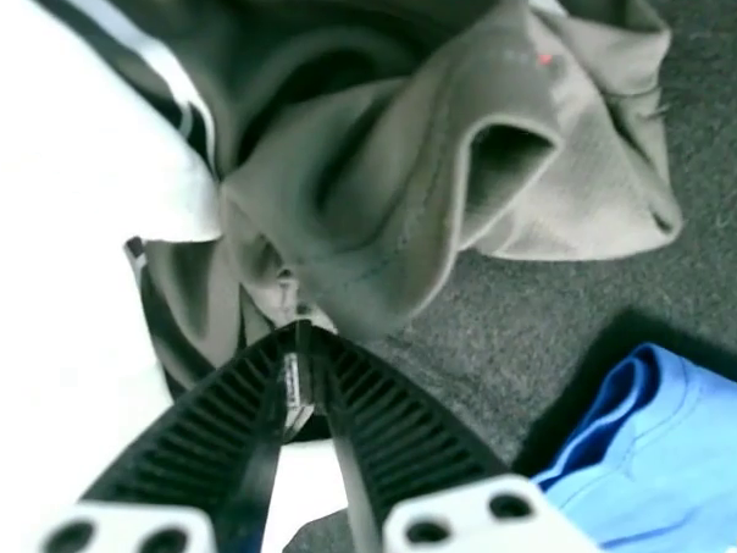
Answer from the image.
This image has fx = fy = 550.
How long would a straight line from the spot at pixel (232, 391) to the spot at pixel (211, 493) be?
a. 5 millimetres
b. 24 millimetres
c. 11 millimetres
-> b
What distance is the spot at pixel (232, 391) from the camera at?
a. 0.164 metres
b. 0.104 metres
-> b
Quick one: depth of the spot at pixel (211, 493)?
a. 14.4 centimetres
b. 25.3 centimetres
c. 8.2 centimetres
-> c
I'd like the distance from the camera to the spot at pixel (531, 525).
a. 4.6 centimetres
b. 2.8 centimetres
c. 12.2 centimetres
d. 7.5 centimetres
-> d
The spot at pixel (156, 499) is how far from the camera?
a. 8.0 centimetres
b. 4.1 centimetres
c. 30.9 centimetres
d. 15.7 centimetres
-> a
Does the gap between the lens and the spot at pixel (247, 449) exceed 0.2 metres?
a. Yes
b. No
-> b
